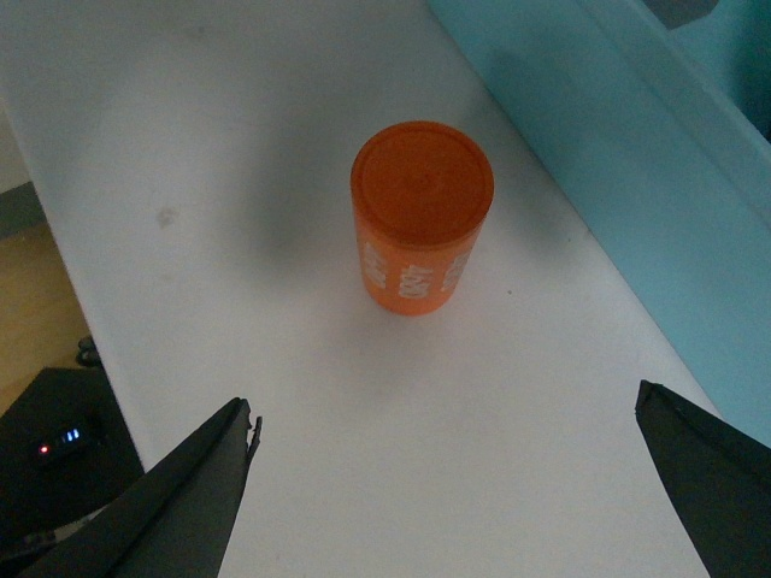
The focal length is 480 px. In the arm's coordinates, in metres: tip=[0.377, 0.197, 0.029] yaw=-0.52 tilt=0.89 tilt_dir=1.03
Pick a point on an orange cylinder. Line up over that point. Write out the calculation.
Orange cylinder: at (422, 177)
Going straight down, the gripper lands at: (394, 440)
Error right in the image ≈ 0.004 m
Error up in the image ≈ 0.072 m
Image right, in the arm's axes = (cos(yaw), sin(yaw)) = (cos(-0.52), sin(-0.52)) = (0.868, -0.497)
Image up, in the arm's axes = (-sin(yaw), cos(yaw)) = (0.497, 0.868)
Move = error right × image right + error up × image up = 0.004 × (0.868, -0.497) + 0.072 × (0.497, 0.868) = (0.039, 0.061) m
Target = tip + move = (0.377, 0.197) + (0.039, 0.061) = (0.416, 0.258) m
Length of the move = √(0.039² + 0.061²) = 0.072 m
Lined up already (within 0.02 m)? 0.072 ≥ 0.02, so no
